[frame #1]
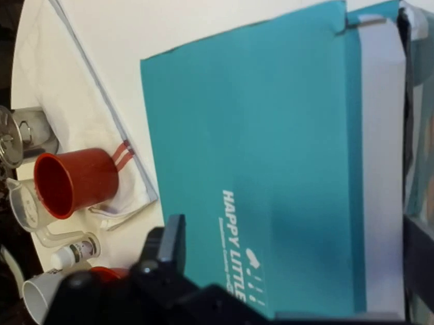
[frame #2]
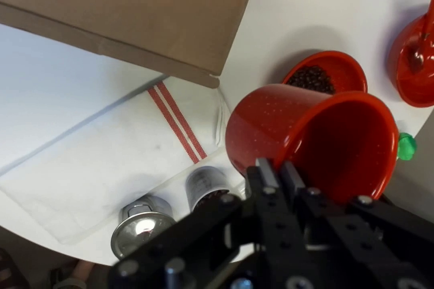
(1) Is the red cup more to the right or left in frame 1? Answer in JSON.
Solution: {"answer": "left"}
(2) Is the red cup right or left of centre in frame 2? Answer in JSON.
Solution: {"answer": "right"}
